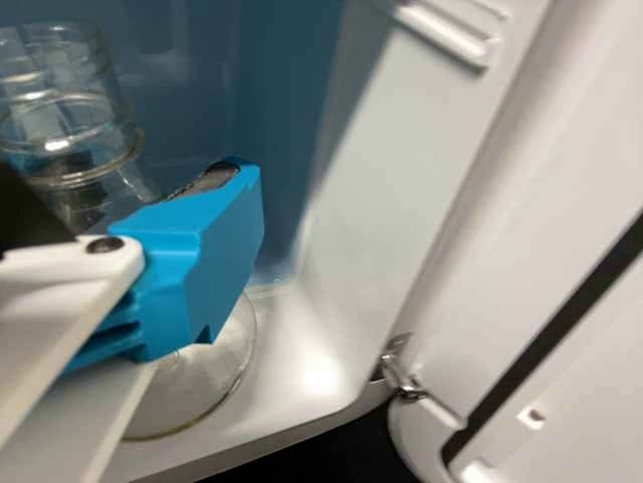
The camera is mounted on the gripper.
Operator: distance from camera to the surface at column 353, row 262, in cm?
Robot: 18.1
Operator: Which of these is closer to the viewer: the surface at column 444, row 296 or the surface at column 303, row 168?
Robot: surface at column 444, row 296
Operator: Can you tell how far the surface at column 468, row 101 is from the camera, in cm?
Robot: 11.8
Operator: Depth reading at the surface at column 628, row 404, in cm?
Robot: 13.2
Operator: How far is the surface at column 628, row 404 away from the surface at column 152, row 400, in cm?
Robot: 17.1
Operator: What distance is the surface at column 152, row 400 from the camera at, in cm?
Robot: 18.5
